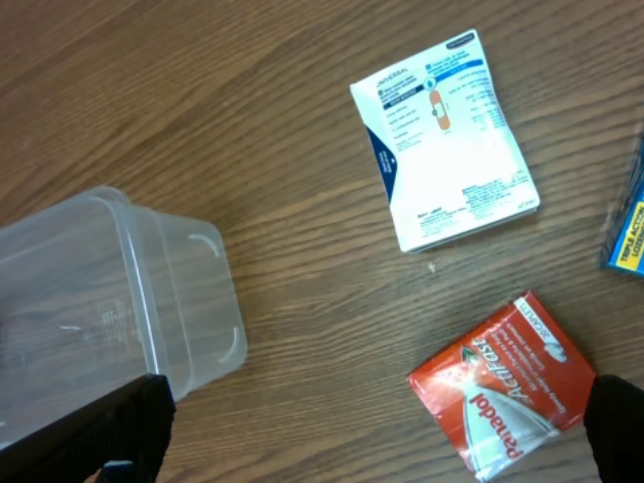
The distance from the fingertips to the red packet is 16 centimeters.
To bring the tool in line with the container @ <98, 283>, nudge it left.
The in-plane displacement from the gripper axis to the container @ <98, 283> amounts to 23 centimeters left and 11 centimeters down.
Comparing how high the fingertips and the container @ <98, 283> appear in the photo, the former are lower.
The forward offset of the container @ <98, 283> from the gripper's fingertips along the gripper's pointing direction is 24 centimeters.
